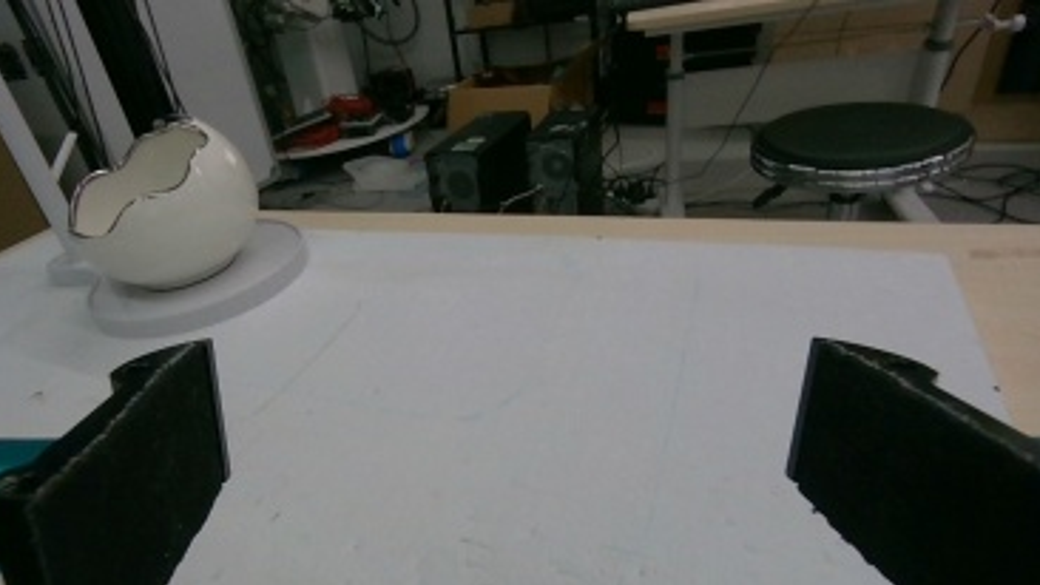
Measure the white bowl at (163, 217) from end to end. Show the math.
Real size ≈ 12.2 cm
Opposite edges: (96, 266), (240, 160)
Size in the image = √((240 − 96)² + (266 − 160)²) = 179 px
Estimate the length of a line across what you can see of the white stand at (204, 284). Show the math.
Real size ≈ 15.4 cm
Opposite edges: (98, 322), (304, 249)
Size in the image = √((304 − 98)² + (322 − 249)²) = 219 px
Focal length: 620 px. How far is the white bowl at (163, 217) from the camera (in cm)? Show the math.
Distance = focal length × real size ÷ size in the image = 620 × 12.2 ÷ 179 = 42.3 cm
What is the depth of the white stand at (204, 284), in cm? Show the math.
Distance = focal length × real size ÷ size in the image = 620 × 15.4 ÷ 219 = 43.6 cm
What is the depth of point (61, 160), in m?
0.527
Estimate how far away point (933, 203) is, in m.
1.666
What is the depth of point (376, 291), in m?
0.420
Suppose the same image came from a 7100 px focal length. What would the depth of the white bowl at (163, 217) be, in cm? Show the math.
Distance = focal length × real size ÷ size in the image = 7100 × 12.2 ÷ 179 = 483.9 cm
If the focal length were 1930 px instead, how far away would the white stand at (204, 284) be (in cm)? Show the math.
Distance = focal length × real size ÷ size in the image = 1930 × 15.4 ÷ 219 = 135.7 cm
